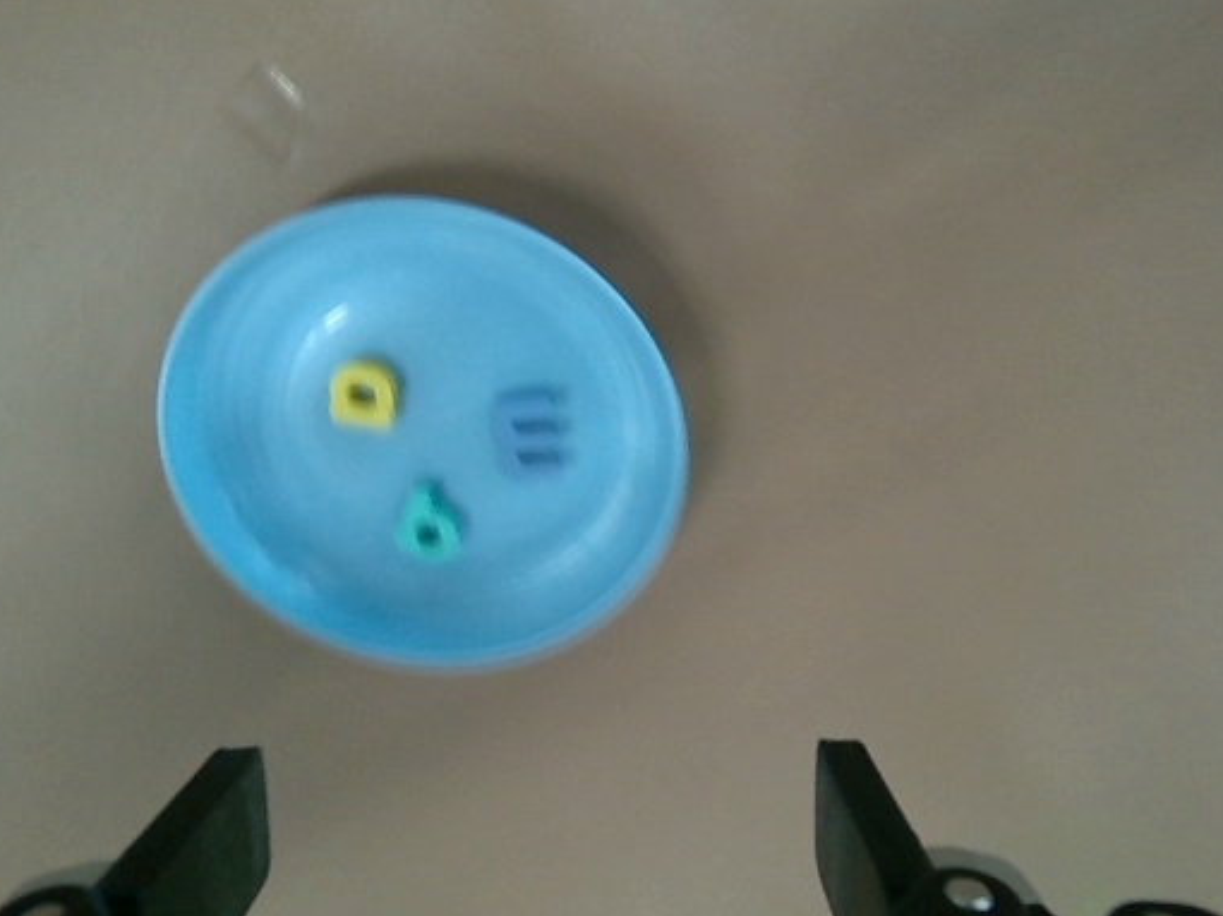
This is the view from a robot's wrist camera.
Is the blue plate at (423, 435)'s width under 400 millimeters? Yes.
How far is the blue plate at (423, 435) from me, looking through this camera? Estimated at 368 millimeters.
